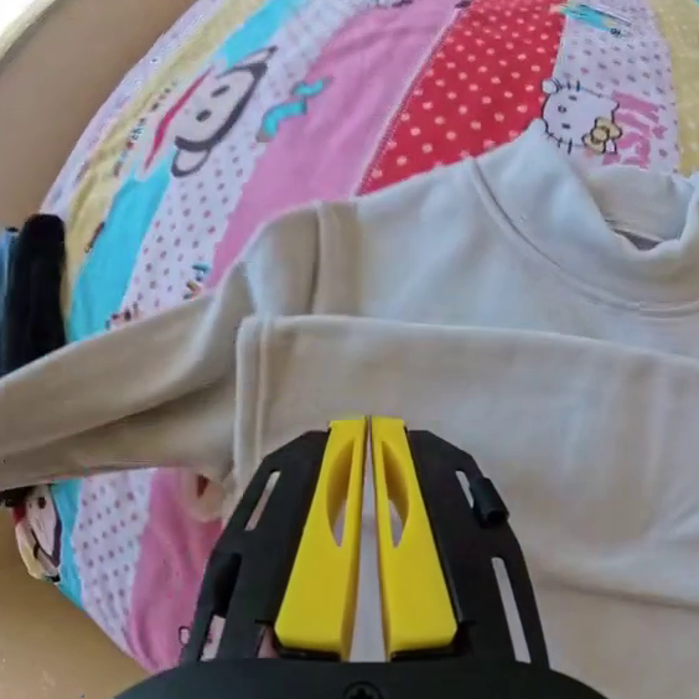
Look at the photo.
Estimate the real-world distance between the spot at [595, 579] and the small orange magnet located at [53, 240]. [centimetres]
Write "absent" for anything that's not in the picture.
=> absent
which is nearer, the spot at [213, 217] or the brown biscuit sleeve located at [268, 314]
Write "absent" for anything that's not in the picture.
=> absent
